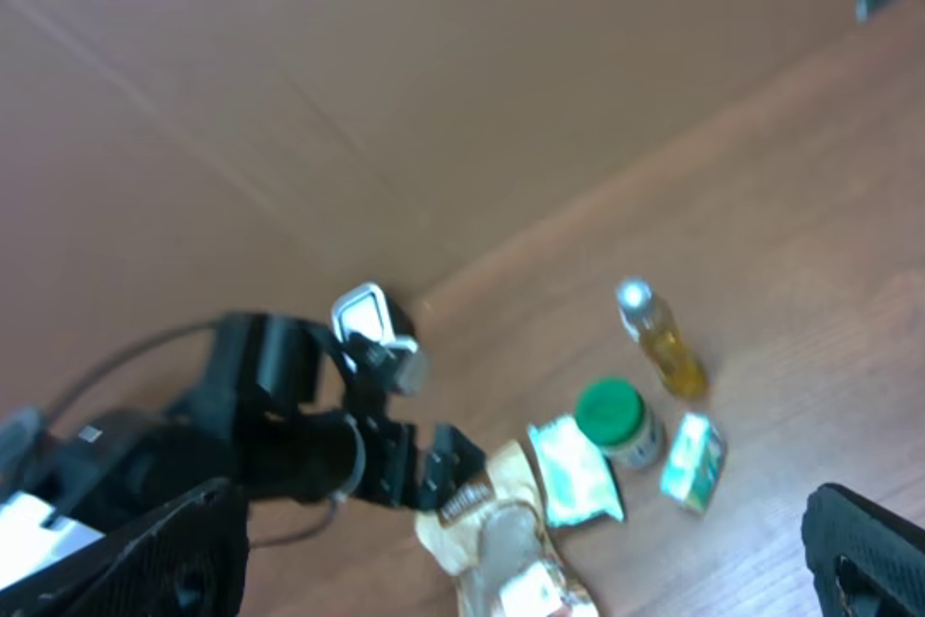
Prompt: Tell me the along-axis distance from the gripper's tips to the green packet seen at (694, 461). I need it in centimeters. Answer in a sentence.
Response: Measured along the approach axis, the fingertips are short of the green packet seen at (694, 461) by 32.4 cm.

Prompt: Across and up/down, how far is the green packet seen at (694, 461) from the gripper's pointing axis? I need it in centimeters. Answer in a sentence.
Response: To center the green packet seen at (694, 461) on the tool axis, the gripper moves 13.6 cm right and 26.2 cm down.

